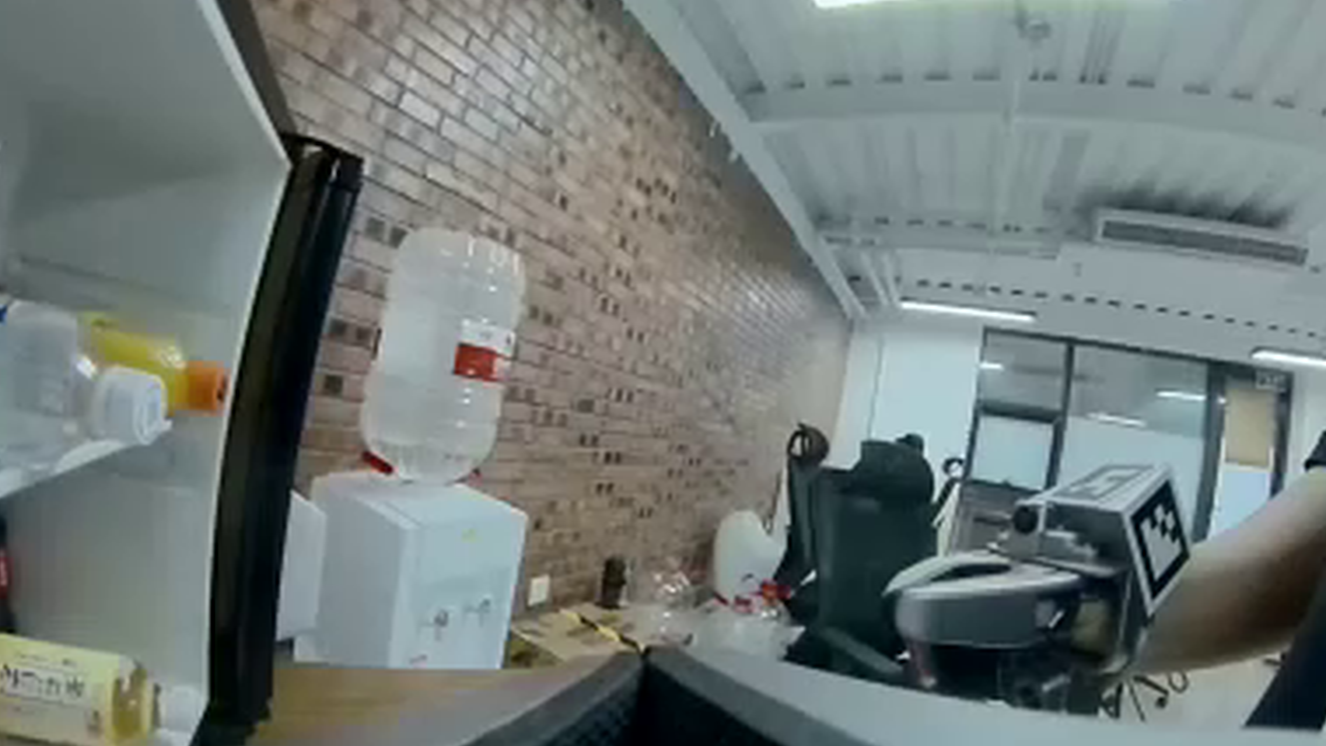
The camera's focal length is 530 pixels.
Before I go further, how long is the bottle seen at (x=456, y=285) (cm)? 44.2 cm
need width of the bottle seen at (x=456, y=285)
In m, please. 0.232 m
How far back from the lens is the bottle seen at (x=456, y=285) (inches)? 35.3 in
